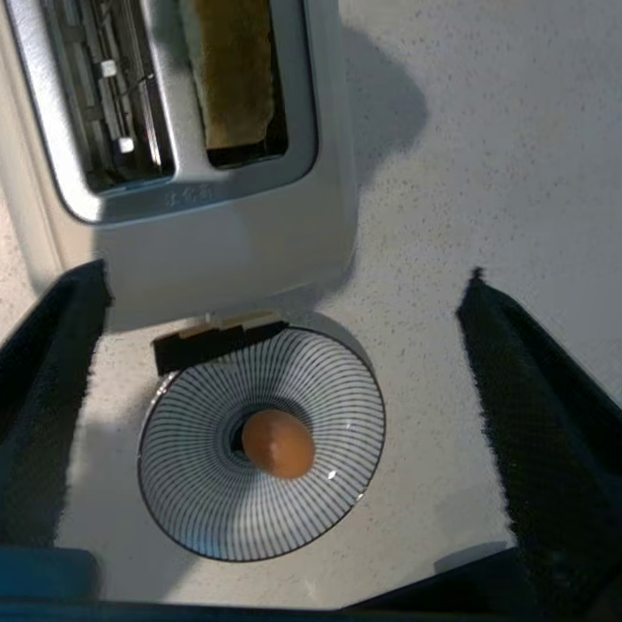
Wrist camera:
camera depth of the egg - 37.4 centimeters
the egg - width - 5.2 centimeters
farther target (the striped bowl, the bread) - the striped bowl
